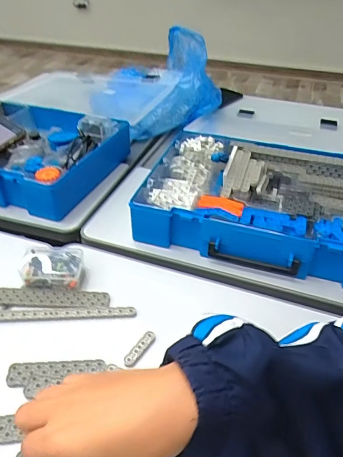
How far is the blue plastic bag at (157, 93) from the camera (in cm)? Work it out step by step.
Opposite edges: (97, 115), (199, 34)
Physical size ≈ 31.2 cm
Size in the image = √((199 - 97)² + (115 - 34)²) = 130 px
Focal length ≈ 390 px
Depth = focal length × physical size / size in the image = 390 × 31.2 / 130 = 93.6 cm
